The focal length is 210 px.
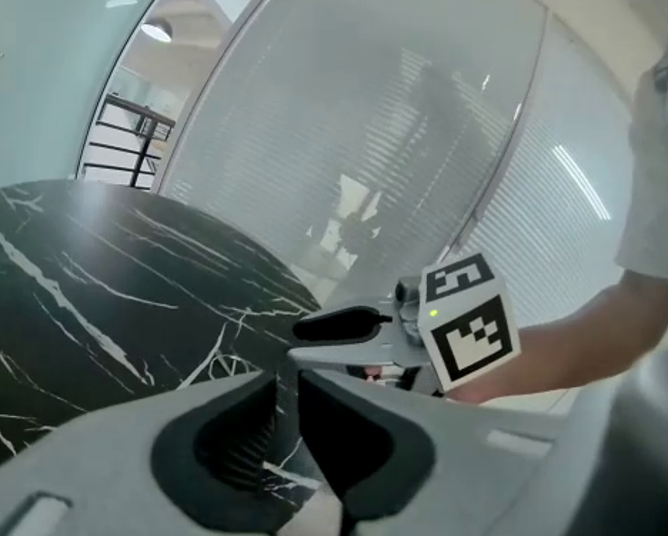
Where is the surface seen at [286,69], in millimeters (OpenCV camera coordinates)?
(-137, -721, 605)

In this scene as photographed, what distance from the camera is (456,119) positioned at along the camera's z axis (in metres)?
0.62

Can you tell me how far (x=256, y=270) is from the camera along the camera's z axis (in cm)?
51.9

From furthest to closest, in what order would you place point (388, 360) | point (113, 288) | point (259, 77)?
point (259, 77) > point (113, 288) > point (388, 360)

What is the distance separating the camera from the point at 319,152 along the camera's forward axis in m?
0.67

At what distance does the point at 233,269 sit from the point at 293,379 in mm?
286

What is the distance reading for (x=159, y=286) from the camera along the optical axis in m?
0.26

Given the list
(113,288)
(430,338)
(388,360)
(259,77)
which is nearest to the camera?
(430,338)

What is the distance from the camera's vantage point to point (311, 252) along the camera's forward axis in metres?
0.74

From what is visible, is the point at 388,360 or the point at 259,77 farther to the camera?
the point at 259,77

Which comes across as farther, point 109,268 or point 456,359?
point 109,268

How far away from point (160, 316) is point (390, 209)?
682mm

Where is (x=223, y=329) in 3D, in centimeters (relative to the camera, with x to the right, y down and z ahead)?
(-16.3, 9.3, 28.6)

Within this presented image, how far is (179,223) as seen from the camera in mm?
464

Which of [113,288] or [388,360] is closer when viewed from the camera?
[388,360]

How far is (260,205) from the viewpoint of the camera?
2.348 feet

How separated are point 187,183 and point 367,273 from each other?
0.78 metres

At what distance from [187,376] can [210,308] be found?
13.6 cm

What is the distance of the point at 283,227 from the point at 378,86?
592 mm

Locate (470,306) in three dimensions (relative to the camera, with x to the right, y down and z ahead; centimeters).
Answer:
(8.7, 2.4, 13.0)

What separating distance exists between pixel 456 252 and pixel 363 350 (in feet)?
2.18

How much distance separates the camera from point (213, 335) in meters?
0.27

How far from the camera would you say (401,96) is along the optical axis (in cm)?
61.7
